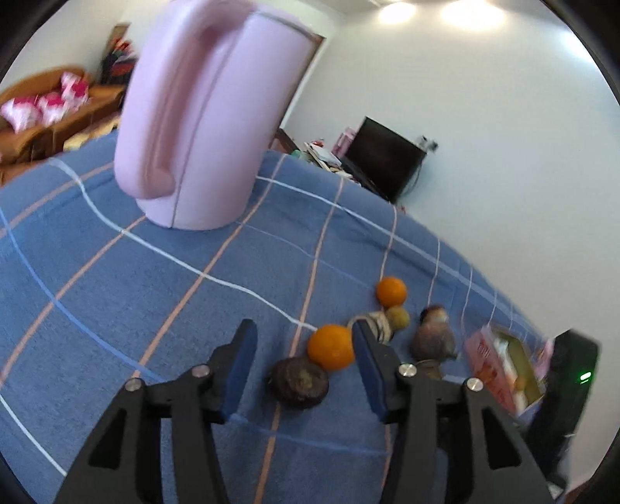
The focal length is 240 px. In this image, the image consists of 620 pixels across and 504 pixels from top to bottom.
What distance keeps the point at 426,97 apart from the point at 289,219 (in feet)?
6.363

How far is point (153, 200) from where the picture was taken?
0.179m

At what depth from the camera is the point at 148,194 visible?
0.135 meters

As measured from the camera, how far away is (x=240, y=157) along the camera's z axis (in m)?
0.191

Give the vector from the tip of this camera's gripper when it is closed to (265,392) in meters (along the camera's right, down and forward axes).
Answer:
(-0.024, 0.046, 0.004)

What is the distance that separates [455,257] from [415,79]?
2.067 m

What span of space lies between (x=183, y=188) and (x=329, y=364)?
0.598 ft

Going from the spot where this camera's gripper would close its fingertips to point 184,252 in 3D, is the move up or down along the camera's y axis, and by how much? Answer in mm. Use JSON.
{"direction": "up", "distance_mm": 46}

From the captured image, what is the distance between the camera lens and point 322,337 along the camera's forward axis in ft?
0.522

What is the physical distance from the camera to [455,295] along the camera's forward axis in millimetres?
322

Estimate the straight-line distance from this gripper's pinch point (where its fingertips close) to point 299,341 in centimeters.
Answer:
5.1

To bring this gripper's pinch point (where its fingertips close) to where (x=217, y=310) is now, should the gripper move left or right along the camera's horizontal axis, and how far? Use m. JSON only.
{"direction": "left", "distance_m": 0.061}

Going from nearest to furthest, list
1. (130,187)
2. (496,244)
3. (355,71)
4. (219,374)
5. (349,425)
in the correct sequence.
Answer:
(219,374), (130,187), (349,425), (496,244), (355,71)

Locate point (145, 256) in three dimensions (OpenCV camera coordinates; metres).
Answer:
(-0.128, -0.007, 0.162)

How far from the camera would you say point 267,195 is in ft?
0.984

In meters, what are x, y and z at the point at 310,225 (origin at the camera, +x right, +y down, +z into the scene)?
(0.010, -0.049, 0.295)

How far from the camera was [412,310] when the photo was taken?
276 mm

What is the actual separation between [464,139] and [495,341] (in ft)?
4.959

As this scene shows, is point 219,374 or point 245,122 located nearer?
point 219,374

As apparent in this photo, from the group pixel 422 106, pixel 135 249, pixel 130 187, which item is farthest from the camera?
pixel 422 106

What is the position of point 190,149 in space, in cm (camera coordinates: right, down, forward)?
(-8.9, -9.1, 15.6)

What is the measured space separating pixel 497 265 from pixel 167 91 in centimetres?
143.1

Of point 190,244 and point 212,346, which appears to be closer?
point 212,346

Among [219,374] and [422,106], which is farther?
[422,106]

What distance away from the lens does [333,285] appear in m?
0.241

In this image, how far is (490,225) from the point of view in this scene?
1.015m
